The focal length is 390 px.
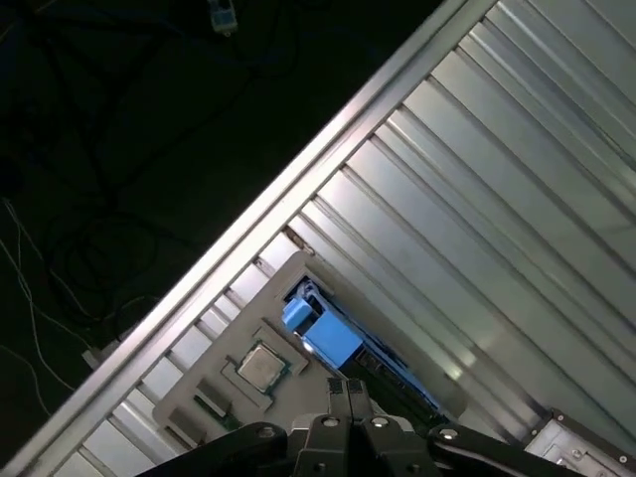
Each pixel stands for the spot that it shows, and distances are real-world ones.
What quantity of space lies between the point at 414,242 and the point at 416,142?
96mm

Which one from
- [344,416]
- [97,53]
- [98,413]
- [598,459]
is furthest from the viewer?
[97,53]

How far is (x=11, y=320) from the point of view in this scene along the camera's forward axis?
1.19 m

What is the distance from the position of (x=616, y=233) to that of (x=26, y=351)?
4.833ft

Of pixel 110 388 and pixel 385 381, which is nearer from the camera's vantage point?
pixel 385 381

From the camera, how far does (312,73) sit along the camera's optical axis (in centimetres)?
121.5

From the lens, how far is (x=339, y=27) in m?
1.22

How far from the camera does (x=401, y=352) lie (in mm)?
365

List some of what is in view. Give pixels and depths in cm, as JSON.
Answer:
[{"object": "disk", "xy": [332, 341], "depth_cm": 21.1}]

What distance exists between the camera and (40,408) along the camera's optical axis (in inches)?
46.66

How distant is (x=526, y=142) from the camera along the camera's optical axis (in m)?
0.38

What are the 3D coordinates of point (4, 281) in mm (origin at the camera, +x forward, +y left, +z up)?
(1187, 958, -116)

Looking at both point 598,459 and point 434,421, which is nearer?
point 434,421

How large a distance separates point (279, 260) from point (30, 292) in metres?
1.18

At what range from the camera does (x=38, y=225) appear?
46.60 inches

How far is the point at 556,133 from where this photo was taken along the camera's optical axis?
38.0cm

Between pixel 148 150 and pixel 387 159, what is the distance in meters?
1.02

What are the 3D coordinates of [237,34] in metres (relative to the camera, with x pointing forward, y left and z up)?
(1.202, 0.250, 0.646)
